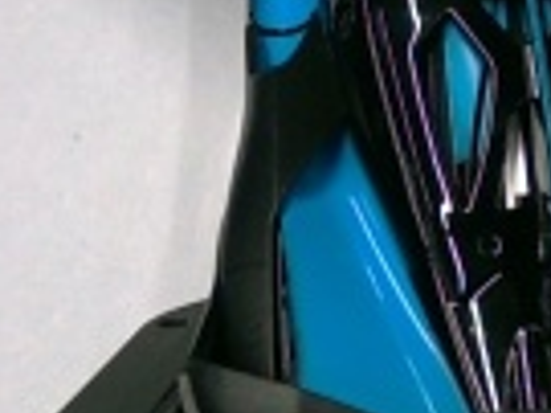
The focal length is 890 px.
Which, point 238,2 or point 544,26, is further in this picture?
point 238,2

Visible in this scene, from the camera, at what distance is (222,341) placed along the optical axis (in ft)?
0.252

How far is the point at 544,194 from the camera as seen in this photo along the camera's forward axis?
7.3 cm

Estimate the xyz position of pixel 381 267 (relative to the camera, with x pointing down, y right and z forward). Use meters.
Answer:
(0.005, 0.009, 0.074)

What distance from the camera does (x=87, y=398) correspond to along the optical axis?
0.074m

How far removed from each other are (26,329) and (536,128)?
2.88 inches

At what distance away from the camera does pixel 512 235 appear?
7.2 cm

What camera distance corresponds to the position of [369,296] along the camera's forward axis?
72 millimetres

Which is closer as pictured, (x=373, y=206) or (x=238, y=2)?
(x=373, y=206)

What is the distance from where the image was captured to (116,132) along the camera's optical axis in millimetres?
134

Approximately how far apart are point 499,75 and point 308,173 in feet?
0.063

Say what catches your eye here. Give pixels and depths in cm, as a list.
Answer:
- toy car (524,132): 7.5 cm

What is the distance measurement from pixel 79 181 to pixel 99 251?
1.2 cm

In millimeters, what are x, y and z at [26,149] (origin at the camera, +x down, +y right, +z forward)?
(-8, -34, 135)

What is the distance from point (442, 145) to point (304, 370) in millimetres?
23

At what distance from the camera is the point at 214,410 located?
0.223ft

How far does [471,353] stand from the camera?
6.9 centimetres
